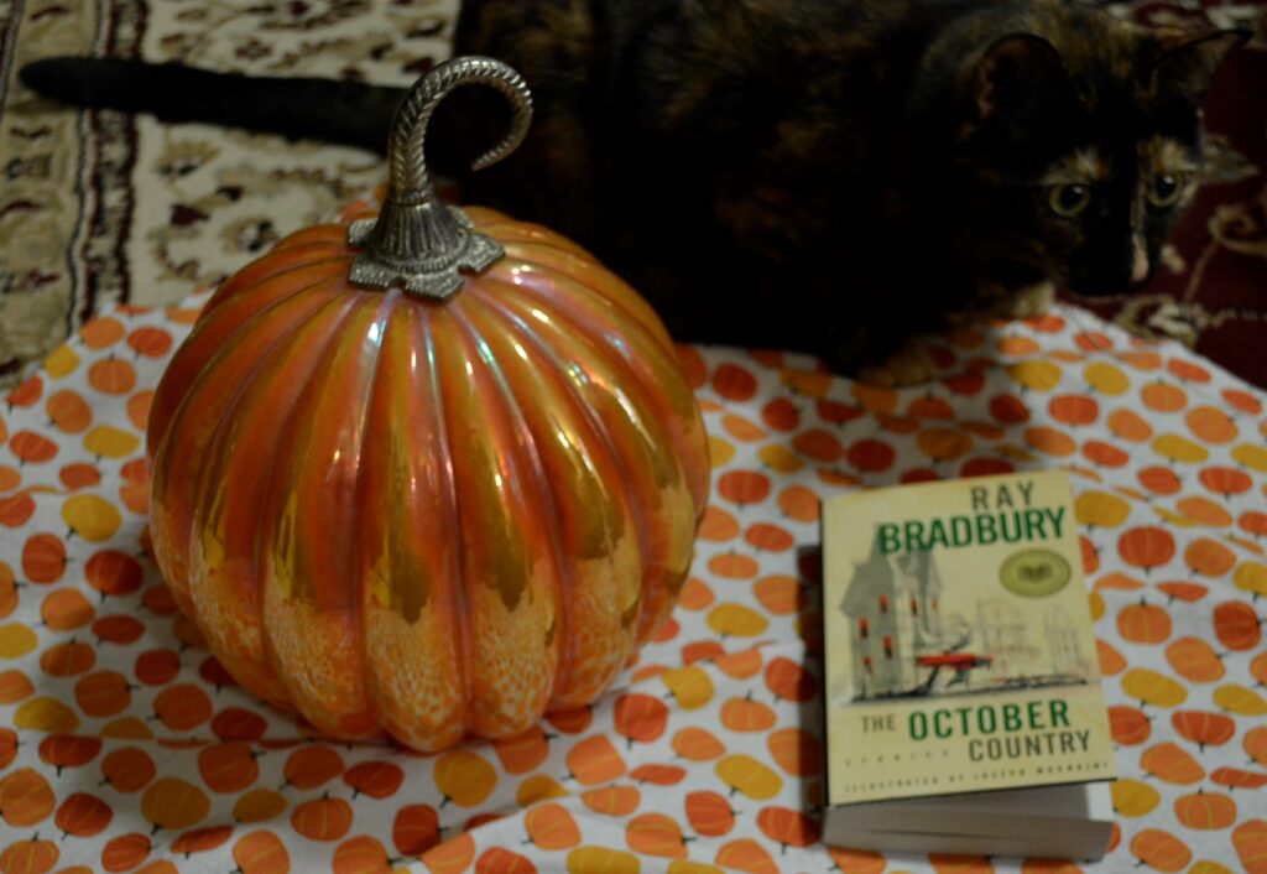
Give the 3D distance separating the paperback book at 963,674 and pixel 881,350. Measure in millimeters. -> 248 mm
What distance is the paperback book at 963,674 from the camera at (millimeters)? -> 1010 mm
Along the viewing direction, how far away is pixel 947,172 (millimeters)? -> 1125 mm
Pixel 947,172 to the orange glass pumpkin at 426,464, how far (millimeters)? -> 381 mm
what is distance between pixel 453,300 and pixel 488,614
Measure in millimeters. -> 134 mm
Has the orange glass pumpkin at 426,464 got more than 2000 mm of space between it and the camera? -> No
